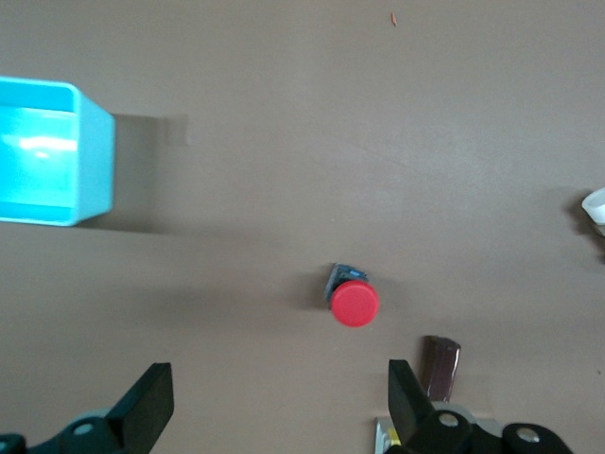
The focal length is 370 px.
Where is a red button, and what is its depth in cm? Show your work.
Location: (355, 302)
Endpoints: (331, 303), (378, 303)
Span in the image = 378 - 331 = 47 px
True span ≈ 4.0 cm
Depth = focal length · true span / span in the image = 370 · 4.0 / 47 = 31.5 cm
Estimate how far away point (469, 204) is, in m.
0.366
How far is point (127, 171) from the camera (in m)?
0.353
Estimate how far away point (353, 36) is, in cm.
34.4
